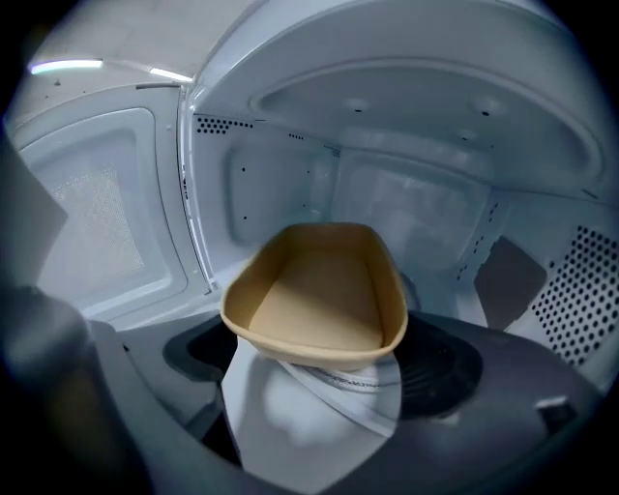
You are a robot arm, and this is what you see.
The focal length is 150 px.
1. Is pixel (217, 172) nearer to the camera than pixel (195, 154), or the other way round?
pixel (195, 154)
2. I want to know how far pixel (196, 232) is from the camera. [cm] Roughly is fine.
around 13 centimeters
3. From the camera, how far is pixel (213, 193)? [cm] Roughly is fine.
around 13 centimeters
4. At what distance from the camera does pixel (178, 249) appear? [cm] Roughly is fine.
around 13 centimeters
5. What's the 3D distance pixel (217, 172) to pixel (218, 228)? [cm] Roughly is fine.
around 6 centimeters
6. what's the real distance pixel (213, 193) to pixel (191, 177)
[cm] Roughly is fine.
around 3 centimeters
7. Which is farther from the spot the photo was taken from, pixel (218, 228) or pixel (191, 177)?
pixel (218, 228)
